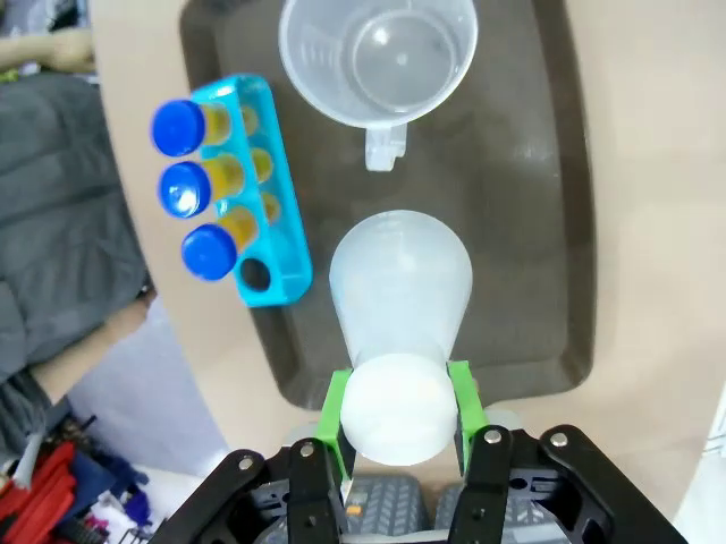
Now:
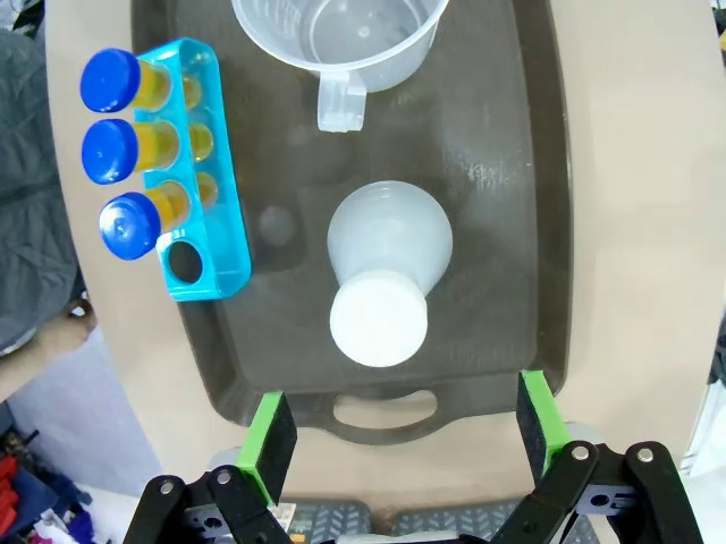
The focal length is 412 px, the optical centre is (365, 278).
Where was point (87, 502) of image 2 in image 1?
[144, 482]
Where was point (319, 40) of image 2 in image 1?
[361, 66]
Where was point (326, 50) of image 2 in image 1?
[368, 75]
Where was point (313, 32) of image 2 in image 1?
[355, 59]
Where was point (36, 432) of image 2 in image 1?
[94, 417]
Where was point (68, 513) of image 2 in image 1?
[125, 494]
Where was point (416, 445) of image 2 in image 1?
hidden
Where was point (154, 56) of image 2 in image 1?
[211, 92]
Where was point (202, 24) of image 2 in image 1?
[249, 53]
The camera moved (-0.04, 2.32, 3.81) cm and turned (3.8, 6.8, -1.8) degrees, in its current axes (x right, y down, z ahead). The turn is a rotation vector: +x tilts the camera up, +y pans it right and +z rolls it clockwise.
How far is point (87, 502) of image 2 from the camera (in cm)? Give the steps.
Same point in image 1: (144, 482)
Lens distortion: too large to triangulate
Depth ≈ 193.7 cm
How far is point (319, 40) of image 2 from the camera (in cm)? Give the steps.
Same point in image 1: (361, 66)
Lens distortion: too large to triangulate
Depth ≈ 24.7 cm
